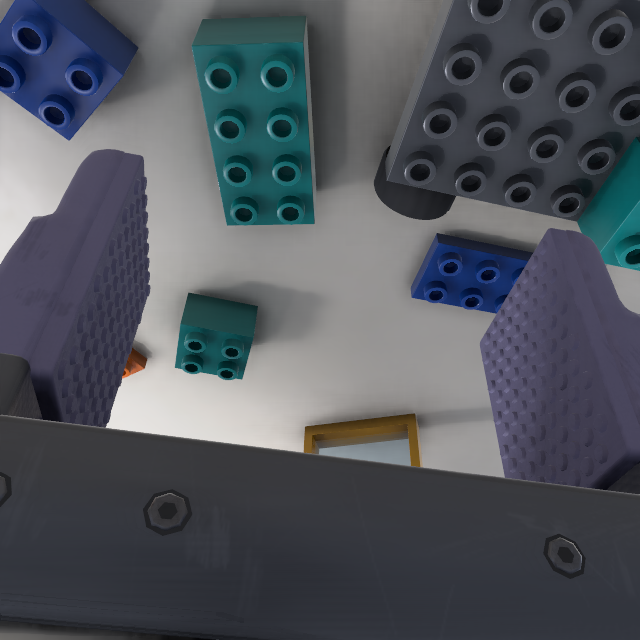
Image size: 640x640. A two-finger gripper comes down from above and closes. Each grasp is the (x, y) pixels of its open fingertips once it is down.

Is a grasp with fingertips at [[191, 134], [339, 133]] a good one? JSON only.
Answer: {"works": true}

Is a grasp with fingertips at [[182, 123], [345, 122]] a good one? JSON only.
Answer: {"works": true}

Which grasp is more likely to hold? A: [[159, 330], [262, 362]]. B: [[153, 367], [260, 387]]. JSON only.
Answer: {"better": "A", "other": "misses"}

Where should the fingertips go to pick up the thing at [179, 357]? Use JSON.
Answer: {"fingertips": [[157, 318], [275, 340]]}

